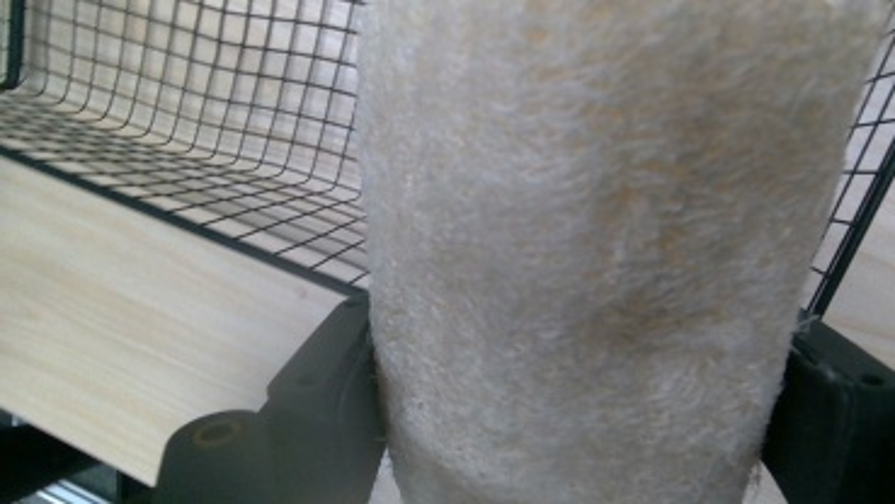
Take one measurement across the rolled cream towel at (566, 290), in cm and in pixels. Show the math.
Real size ≈ 5.3 cm
Edges: (372, 290), (801, 290)
Size in the image = 801 − 372 = 429 px
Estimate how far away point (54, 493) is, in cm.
126.6
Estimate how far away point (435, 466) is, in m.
0.075
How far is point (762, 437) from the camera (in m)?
0.076
